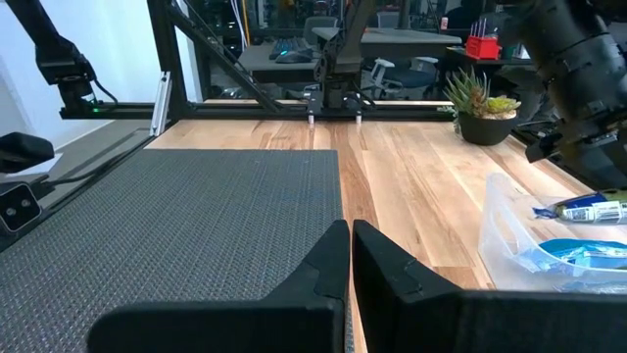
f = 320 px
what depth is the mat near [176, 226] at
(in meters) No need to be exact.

Approx. 0.37 meters.

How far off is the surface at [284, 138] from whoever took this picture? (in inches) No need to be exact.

Approx. 25 inches.

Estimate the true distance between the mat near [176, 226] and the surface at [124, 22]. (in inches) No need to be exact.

Approx. 116 inches.

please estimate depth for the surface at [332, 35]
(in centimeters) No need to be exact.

Approx. 67 centimeters.

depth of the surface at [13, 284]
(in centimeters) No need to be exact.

Approx. 29 centimeters.

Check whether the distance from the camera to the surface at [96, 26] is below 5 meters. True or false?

True.

